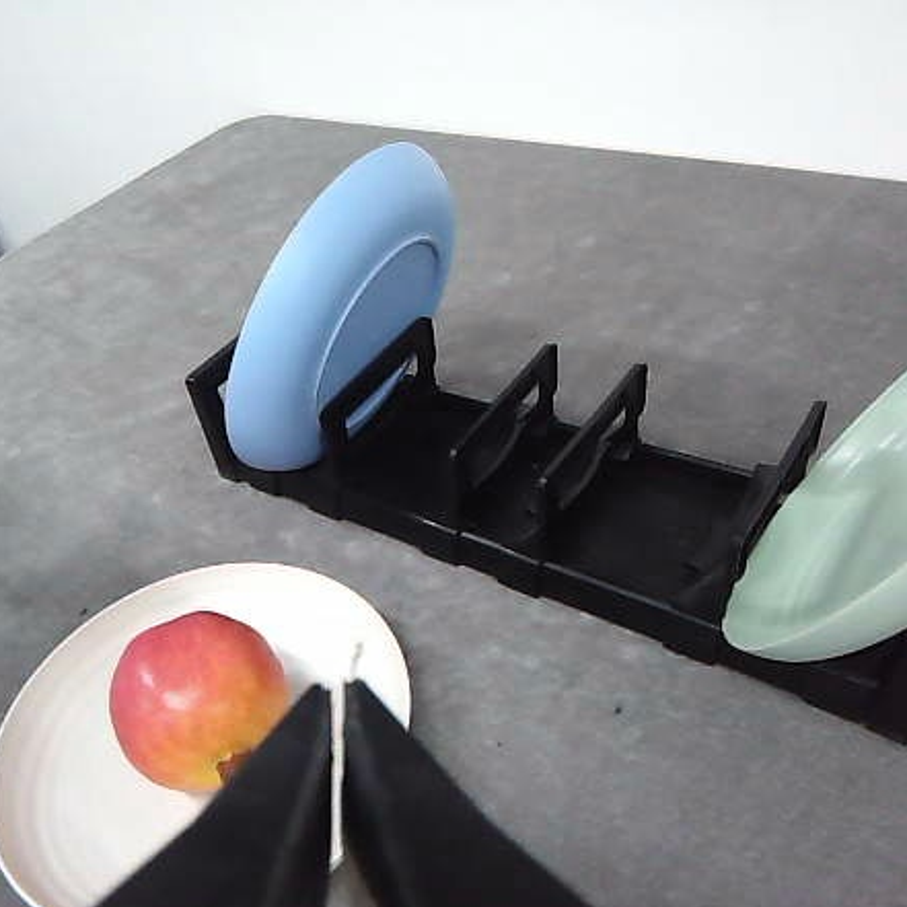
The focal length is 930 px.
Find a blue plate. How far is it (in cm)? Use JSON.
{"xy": [360, 268], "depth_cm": 45.5}
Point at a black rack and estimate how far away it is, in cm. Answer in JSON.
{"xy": [626, 529], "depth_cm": 48.9}
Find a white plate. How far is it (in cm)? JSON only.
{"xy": [77, 821], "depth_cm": 42.4}
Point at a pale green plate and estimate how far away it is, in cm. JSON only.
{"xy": [866, 550], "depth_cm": 41.6}
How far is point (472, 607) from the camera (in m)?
0.481
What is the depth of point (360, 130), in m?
1.000
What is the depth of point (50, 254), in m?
0.926
